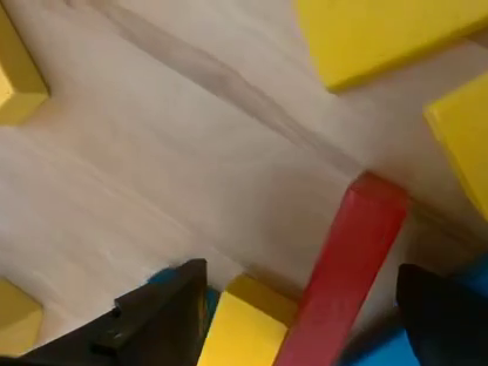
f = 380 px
> Which lateral direction increases the gripper's distance from the yellow block at <231, 351>?
right
> To end up at the yellow block at <231, 351>, should the small red rectangular block at <343, 282> be nudged left or right?
left
> On screen, is the small red rectangular block at <343, 282> positioned down or up compared with the yellow block at <231, 351>?
up
